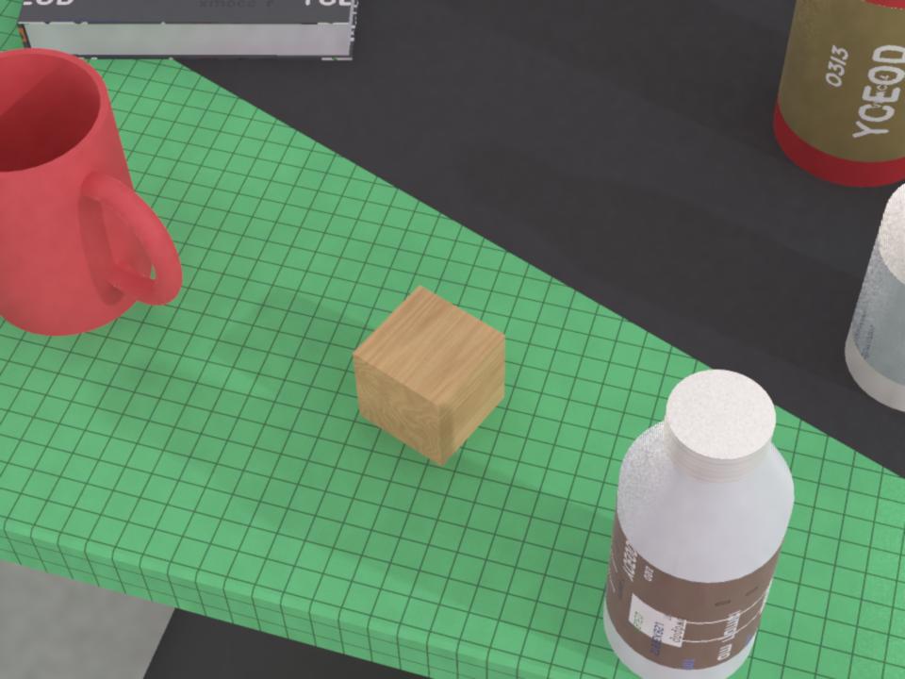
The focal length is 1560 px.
I'd like to know which is nearer the camera: the block seen at (430, 374) or the bottle seen at (697, 531). The bottle
I'd like to know which is nearer the camera: the surface at (584, 240) or the surface at (771, 610). The surface at (771, 610)
I'd like to know which is nearer the camera: the surface at (720, 491) or the surface at (318, 306). The surface at (720, 491)
I'd like to know which is nearer the camera: the mug seen at (71, 203) or the surface at (288, 85). The mug seen at (71, 203)
